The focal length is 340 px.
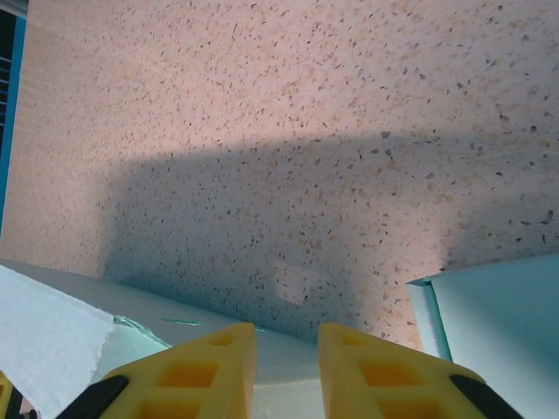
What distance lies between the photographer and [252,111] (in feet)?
0.710

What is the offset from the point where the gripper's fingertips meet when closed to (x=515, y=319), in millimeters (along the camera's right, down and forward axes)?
(64, -5, 1)

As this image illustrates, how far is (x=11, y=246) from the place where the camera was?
0.496 m

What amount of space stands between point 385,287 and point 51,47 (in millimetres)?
522

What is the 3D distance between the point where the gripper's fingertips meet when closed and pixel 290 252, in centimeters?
9.9

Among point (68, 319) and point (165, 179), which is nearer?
point (68, 319)

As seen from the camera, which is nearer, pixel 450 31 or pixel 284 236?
pixel 450 31

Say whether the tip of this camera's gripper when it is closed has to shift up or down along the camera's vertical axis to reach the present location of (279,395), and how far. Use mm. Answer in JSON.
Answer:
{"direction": "down", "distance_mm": 25}

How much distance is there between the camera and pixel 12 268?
0.186 meters

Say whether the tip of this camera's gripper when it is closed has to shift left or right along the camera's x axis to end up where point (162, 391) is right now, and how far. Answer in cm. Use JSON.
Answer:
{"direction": "left", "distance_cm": 2.2}

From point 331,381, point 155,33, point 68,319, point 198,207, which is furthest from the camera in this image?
point 155,33

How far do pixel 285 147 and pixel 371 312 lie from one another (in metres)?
0.102

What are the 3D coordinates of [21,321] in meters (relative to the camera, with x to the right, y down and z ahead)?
(-0.116, 0.049, 0.151)

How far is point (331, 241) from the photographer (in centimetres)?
17.7

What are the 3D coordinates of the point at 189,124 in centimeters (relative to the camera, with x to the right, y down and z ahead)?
(-6.9, -6.6, 25.5)

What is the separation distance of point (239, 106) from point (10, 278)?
161mm

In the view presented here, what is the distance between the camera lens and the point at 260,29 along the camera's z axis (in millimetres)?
217

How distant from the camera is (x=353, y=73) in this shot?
0.175m

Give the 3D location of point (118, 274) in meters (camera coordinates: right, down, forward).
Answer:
(-0.145, 0.055, 0.305)

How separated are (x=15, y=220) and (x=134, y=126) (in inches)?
13.11

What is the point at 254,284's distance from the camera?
0.206 metres

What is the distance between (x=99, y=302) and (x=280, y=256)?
0.312 feet

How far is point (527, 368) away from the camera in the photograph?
0.300ft

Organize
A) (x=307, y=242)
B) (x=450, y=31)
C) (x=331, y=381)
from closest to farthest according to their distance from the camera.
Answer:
(x=331, y=381)
(x=450, y=31)
(x=307, y=242)

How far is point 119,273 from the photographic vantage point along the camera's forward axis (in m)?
0.304

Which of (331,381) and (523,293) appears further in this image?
(523,293)

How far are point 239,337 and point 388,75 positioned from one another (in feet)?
0.462
